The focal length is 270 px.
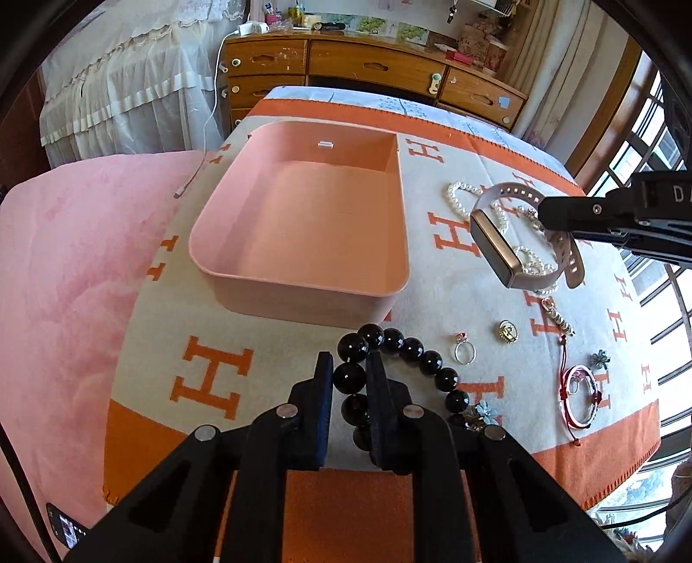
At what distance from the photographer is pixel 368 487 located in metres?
0.12

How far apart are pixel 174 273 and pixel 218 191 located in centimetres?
7.0

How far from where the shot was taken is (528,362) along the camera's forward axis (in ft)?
0.56

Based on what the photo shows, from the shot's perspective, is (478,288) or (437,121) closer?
(478,288)

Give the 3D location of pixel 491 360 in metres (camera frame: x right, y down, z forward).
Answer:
(0.106, 0.048, 0.168)

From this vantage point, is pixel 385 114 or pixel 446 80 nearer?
pixel 385 114

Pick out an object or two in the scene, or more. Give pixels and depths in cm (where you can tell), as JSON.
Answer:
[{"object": "black round-bead bracelet", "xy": [407, 351]}, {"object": "orange-and-beige H-pattern blanket", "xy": [208, 360], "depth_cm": 14.7}, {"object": "empty pink rectangular plastic box", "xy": [303, 277]}]

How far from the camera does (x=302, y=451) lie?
0.209 feet

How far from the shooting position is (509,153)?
355 mm

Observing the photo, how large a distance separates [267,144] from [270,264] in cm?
12.6

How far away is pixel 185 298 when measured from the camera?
0.16m

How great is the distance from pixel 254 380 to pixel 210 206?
0.375 feet

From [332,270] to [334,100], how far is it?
0.35 metres

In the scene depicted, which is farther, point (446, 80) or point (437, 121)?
point (446, 80)

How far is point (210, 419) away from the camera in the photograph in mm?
130

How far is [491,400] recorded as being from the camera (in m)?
0.15

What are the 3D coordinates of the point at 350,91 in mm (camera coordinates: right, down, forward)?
(11, -380, 395)

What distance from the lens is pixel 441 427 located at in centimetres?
6.7
